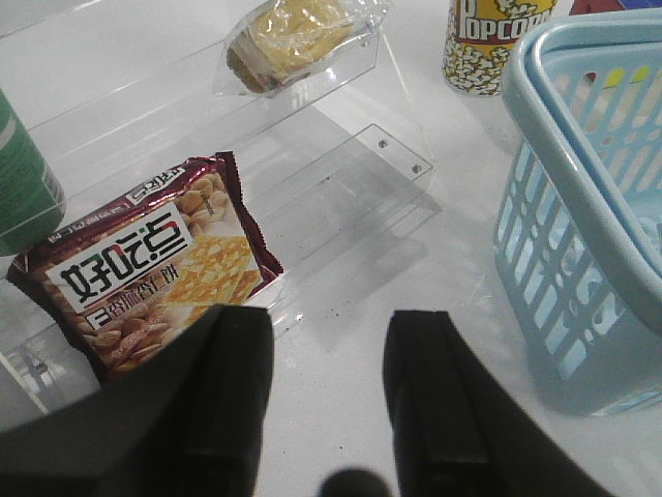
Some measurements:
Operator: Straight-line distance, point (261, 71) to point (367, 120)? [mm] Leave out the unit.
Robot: 201
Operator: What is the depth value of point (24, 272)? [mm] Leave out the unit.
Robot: 281
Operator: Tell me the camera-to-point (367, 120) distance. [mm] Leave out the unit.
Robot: 543
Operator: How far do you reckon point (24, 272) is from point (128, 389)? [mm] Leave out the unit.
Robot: 244
